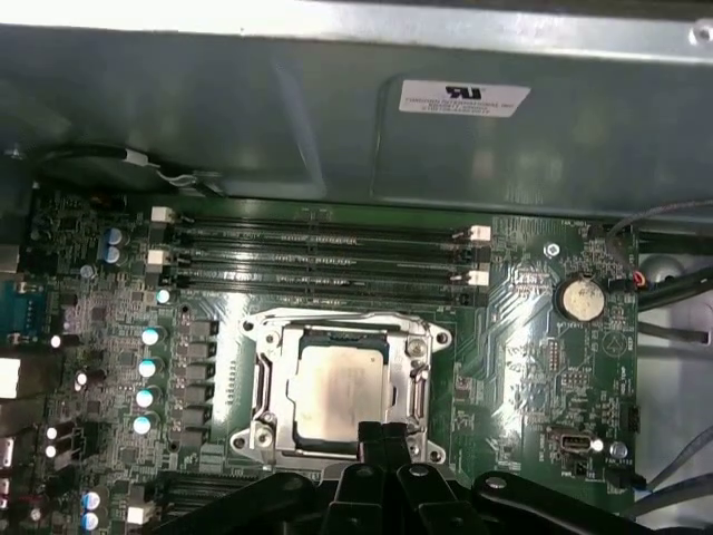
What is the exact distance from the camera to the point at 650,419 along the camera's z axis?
0.735 feet

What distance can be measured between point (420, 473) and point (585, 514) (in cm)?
3.8

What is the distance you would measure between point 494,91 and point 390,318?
127 mm

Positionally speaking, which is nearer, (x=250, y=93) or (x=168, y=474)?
(x=250, y=93)

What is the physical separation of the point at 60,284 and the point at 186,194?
7.7 cm

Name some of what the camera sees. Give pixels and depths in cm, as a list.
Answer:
- grey case wall [335, 112]: 12.3 cm
- grey metal cpu cover [414, 336]: 20.9 cm
- coin battery [576, 297]: 20.9 cm

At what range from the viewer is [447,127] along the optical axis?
0.128 metres

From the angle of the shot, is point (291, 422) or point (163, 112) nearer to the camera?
point (163, 112)

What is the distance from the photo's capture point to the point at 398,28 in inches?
2.79

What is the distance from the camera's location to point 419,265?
21.5 centimetres

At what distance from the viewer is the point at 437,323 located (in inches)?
8.46

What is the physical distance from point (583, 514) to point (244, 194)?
0.186 m

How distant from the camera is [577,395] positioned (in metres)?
0.212

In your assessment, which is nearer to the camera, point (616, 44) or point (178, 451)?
point (616, 44)

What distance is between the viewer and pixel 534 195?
192mm

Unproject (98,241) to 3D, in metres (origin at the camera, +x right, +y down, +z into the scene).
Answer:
(-0.127, -0.016, 0.219)

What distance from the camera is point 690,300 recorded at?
9.11 inches

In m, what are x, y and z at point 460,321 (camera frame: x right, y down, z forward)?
(0.052, 0.024, 0.215)
